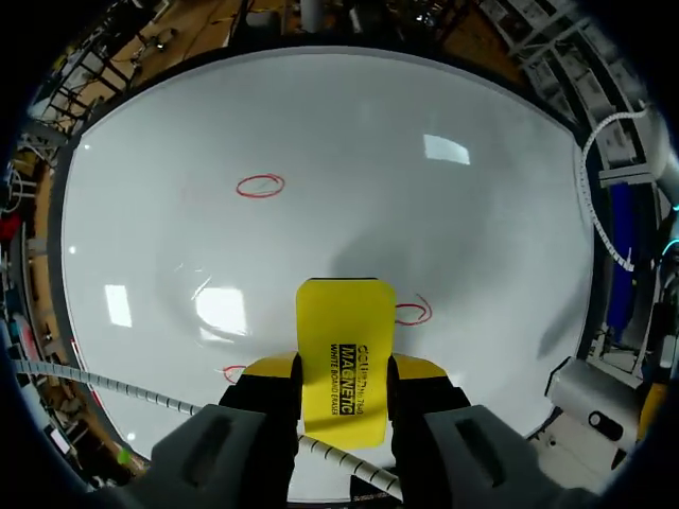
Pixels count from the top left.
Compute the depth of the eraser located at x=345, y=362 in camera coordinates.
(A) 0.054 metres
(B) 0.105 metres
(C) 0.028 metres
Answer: (B)
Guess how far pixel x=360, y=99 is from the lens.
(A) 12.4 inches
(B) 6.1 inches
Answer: (B)
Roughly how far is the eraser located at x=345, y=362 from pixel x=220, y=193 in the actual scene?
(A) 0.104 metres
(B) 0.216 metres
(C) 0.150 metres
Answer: (C)
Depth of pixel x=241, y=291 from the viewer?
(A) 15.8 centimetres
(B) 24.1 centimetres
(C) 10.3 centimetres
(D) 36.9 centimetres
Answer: (A)
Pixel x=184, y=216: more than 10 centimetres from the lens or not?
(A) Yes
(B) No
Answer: (A)
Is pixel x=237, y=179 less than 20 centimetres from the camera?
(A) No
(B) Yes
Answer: (B)
